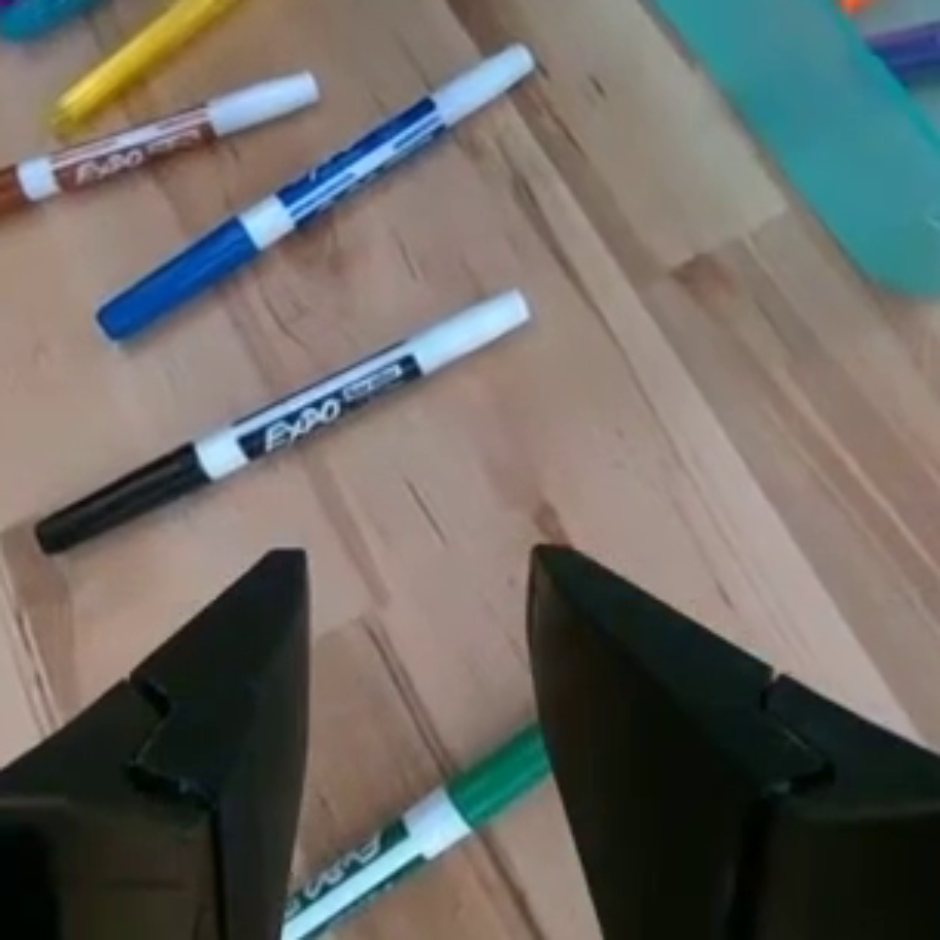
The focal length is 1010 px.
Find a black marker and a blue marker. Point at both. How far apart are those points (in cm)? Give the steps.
Black marker: pixel (202, 462), depth ~ 25.0 cm
Blue marker: pixel (242, 239), depth ~ 26.6 cm
Gap across the image ~ 5.9 cm
Depth gap = 26.6 - 25.0 = 1.6 cm
Straight-line distance = sqrt(gap across the image**2 + depth gap**2) = sqrt(5.9**2 + 1.6**2) = 6.1 cm
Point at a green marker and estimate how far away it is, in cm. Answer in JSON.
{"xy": [456, 811], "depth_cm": 21.5}
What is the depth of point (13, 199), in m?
0.290
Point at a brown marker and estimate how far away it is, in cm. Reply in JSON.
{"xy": [85, 165], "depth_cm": 28.6}
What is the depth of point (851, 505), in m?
0.225
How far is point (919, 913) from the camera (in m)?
0.046
